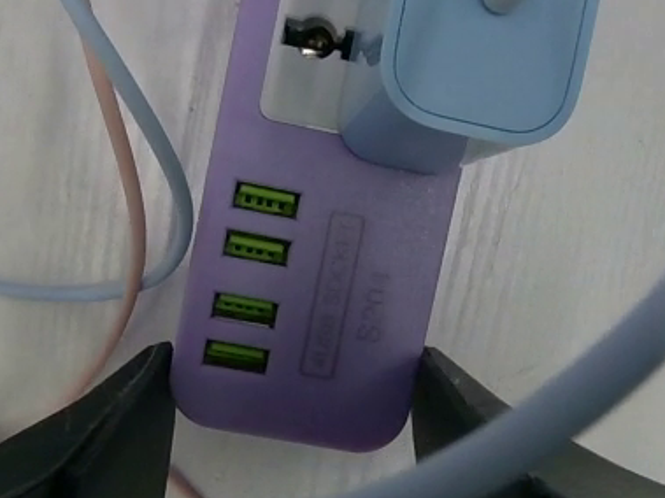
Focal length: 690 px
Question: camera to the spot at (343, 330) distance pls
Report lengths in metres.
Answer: I'd say 0.133 m.

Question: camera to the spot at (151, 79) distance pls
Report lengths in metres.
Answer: I'd say 0.159 m.

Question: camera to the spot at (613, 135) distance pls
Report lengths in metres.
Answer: I'd say 0.171 m.

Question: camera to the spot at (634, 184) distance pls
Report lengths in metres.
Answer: I'd say 0.173 m.

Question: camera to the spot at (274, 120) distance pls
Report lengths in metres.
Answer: I'd say 0.127 m.

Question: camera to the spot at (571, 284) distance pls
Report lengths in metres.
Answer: I'd say 0.172 m.

